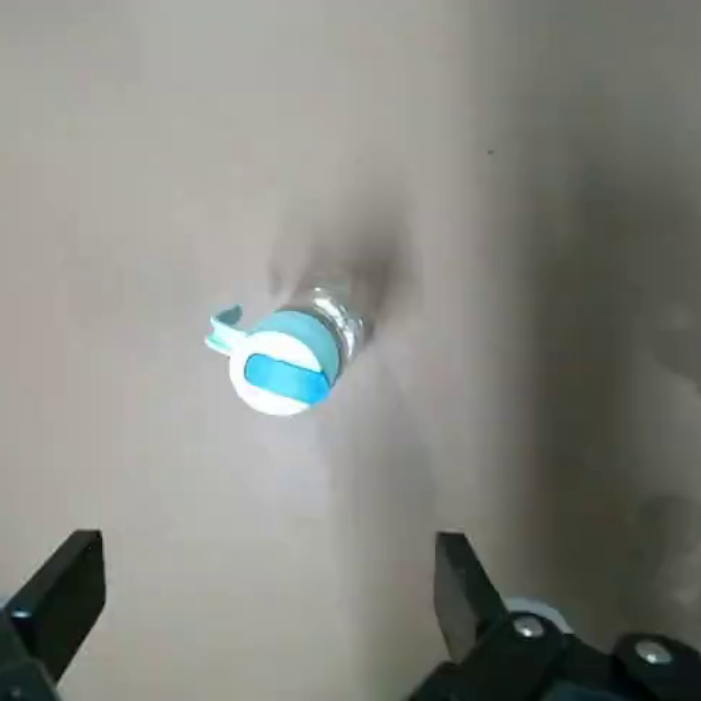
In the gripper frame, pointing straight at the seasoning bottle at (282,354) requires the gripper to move up.
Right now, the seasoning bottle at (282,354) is 20 centimeters from the gripper tips.
